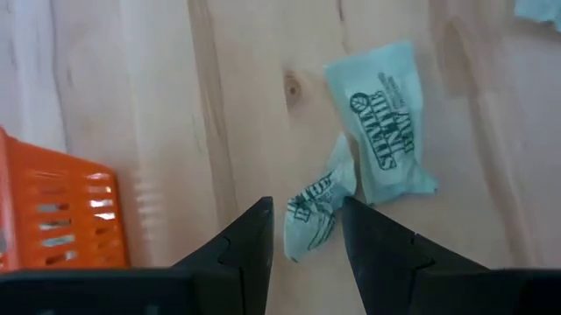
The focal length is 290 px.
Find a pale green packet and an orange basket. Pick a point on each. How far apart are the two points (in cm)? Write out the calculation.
Pale green packet: pixel (372, 79), depth ~ 11.5 cm
Orange basket: pixel (61, 227), depth ~ 11.9 cm
Gap in the image plane ~ 14.3 cm
Depth gap = 11.9 - 11.5 = 0.4 cm
Total distance = sqrt(gap in the image plane**2 + depth gap**2) = sqrt(14.3**2 + 0.4**2) = 14.3 cm
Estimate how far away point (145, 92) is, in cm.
15.5
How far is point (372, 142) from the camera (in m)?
0.113
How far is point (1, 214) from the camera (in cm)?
10.0
